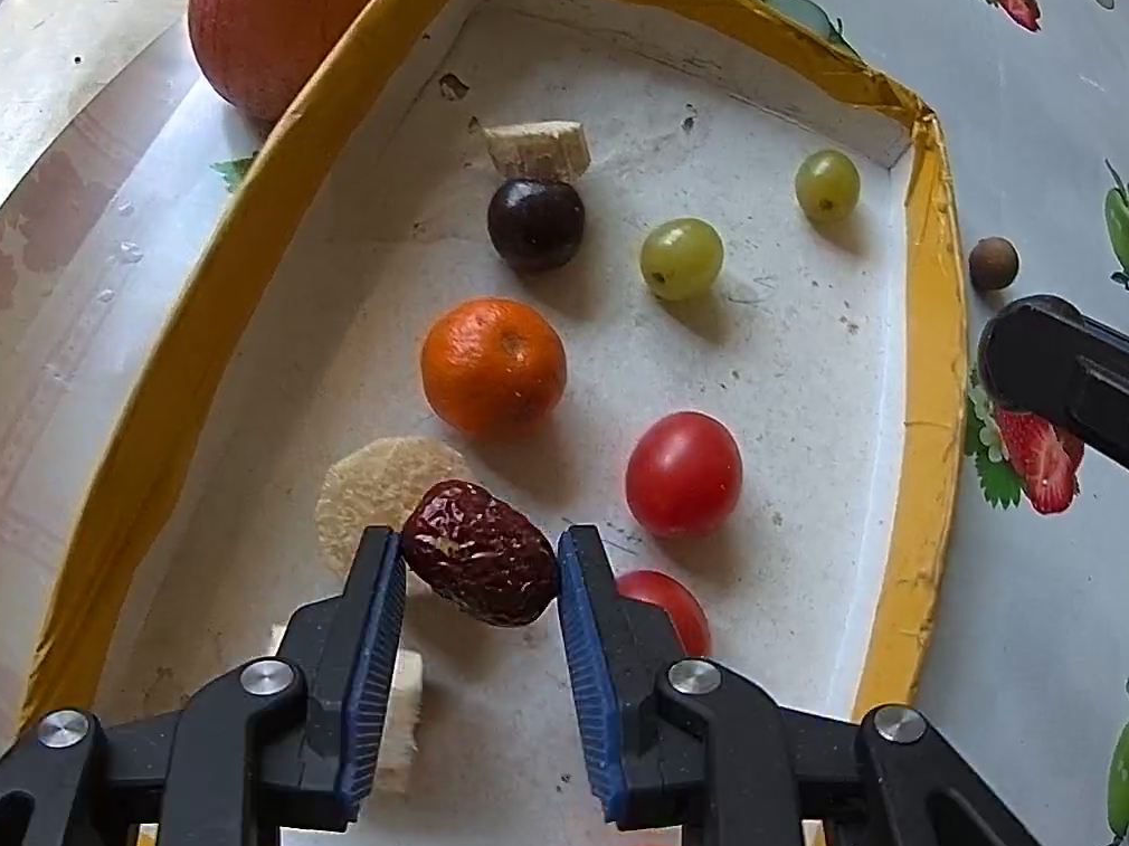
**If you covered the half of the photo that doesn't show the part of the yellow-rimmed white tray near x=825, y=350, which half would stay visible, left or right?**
right

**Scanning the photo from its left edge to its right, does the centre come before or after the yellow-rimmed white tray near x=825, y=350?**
before

